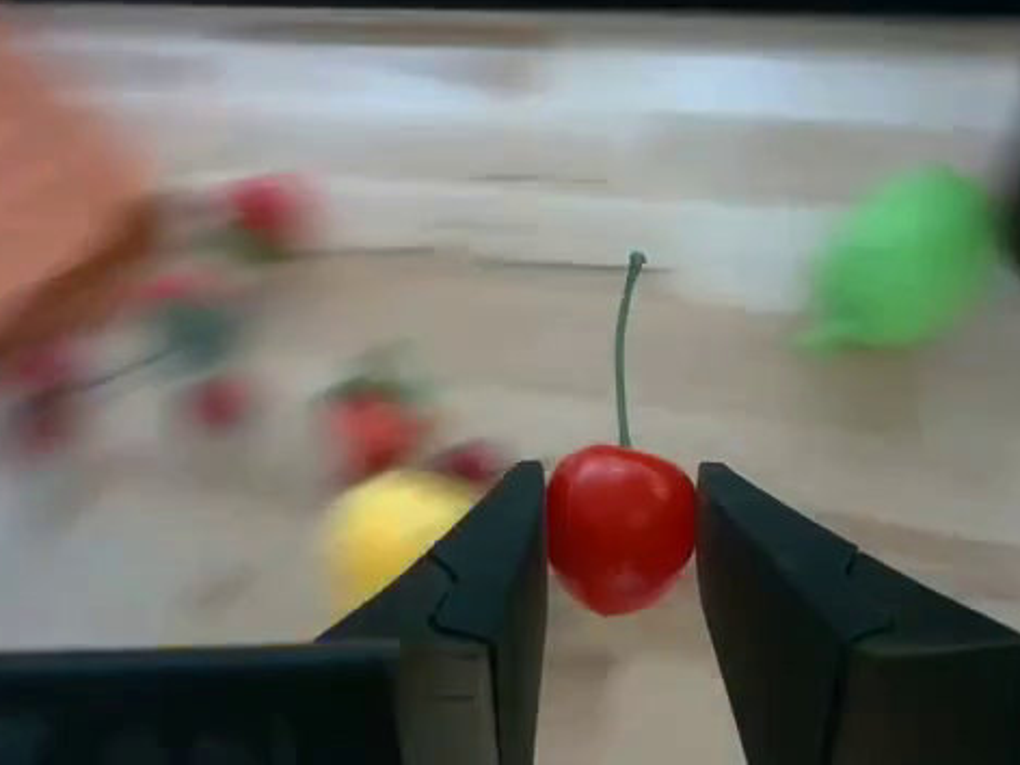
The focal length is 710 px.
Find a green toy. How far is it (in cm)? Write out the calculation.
Location: (897, 260)
Opposite edges: (902, 176), (902, 346)
Size in the image = 346 - 176 = 170 px
Physical size ~ 5.8 cm
Depth = focal length * physical size / size in the image = 710 * 5.8 / 170 = 24.2 cm
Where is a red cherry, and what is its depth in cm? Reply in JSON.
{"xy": [619, 526], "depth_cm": 10.1}
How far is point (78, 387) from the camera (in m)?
0.304
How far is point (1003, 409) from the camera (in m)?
0.247
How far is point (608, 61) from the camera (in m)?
0.317
